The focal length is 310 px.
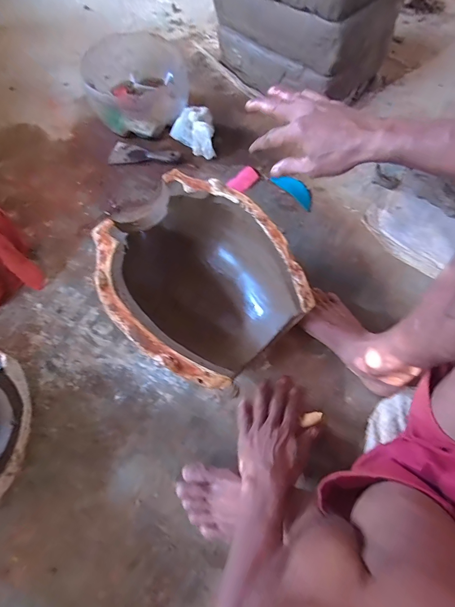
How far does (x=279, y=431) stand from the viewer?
47.3 centimetres

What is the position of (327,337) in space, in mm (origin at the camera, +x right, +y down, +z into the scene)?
(179, 61, 556)

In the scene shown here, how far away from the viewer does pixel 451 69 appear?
2.832 ft

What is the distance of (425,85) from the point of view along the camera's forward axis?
862 millimetres

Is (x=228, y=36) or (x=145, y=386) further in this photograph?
(x=228, y=36)

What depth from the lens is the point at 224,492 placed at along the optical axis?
455 mm

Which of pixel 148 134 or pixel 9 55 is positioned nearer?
pixel 148 134

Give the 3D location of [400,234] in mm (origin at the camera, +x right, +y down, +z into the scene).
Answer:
(374, -150, 676)

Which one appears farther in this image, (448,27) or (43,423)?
(448,27)

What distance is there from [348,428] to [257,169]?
0.604 meters

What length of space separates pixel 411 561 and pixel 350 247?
0.589 m

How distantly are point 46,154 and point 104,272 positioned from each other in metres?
0.501

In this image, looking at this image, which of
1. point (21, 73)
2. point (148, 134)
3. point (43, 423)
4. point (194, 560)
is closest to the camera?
point (194, 560)

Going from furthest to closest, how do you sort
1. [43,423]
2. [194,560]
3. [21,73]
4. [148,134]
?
[21,73], [148,134], [43,423], [194,560]

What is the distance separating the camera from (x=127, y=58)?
0.801 m

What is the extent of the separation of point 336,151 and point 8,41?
1.172 meters

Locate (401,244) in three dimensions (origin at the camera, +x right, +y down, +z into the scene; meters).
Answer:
(0.373, -0.127, 0.668)

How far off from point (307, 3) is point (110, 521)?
3.268ft

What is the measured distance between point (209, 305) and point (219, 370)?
14.6 centimetres

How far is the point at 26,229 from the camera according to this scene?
26.97 inches

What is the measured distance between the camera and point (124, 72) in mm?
827

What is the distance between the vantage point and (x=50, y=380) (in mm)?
562

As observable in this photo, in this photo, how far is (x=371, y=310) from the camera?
23.87 inches
